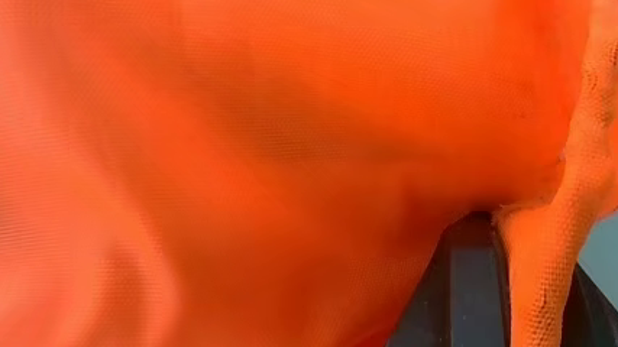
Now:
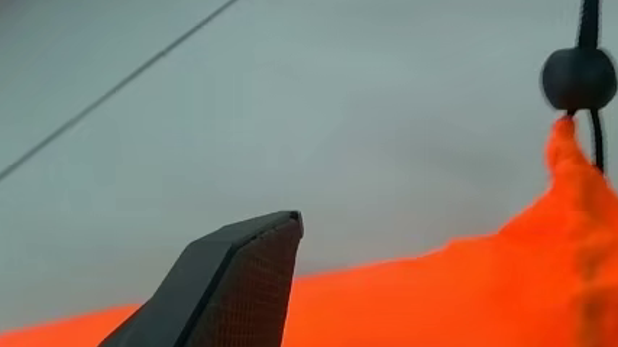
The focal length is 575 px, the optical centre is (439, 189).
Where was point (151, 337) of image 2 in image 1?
on the gripper
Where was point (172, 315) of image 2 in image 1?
on the gripper
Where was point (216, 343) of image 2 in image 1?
on the gripper
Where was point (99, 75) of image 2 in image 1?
out of view
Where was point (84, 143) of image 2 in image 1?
out of view
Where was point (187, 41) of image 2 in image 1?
out of view
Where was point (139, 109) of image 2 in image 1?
out of view
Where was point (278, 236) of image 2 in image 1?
on the gripper
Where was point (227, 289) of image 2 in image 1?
on the gripper
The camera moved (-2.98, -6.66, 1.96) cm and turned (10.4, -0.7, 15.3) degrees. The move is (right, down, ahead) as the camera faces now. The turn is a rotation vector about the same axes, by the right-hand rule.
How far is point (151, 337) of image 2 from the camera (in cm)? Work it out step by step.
Match in image 1: it moves with the camera, so can't triangulate
Estimated depth: about 6.1 cm
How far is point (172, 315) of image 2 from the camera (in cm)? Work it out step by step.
Match in image 1: it moves with the camera, so can't triangulate
Estimated depth: about 6.4 cm
